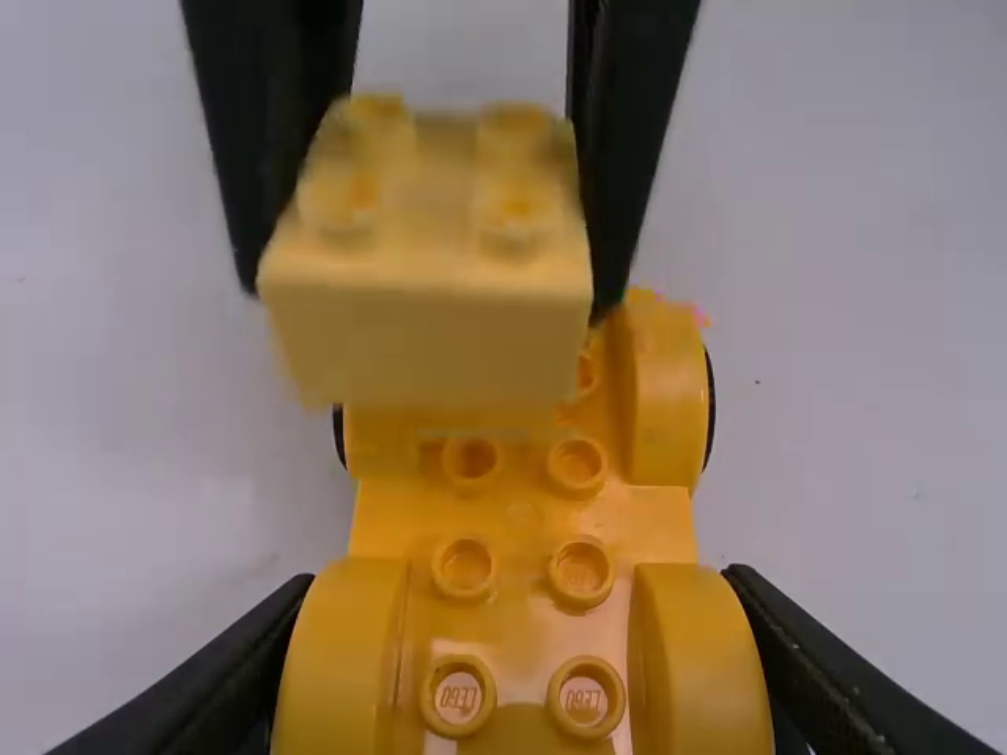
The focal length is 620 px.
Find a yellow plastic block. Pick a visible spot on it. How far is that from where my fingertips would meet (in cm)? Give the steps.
Where the fingertips would meet: at (520, 606), depth ≈ 9.5 cm
Yellow plastic block: at (425, 271), depth ≈ 6.2 cm
Forward = object depth - fingertip depth = 6.2 - 9.5 = -3.3 cm
Right of the fingertips ≈ -1.0 cm
Down from the fingertips ≈ -4.6 cm
Total distance = √(forward² + right² + down²) = √((-3.3)² + (-1.0)² + (-4.6)²) = 5.7 cm
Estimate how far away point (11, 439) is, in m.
0.113
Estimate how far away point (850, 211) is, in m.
0.168
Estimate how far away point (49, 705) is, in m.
0.091
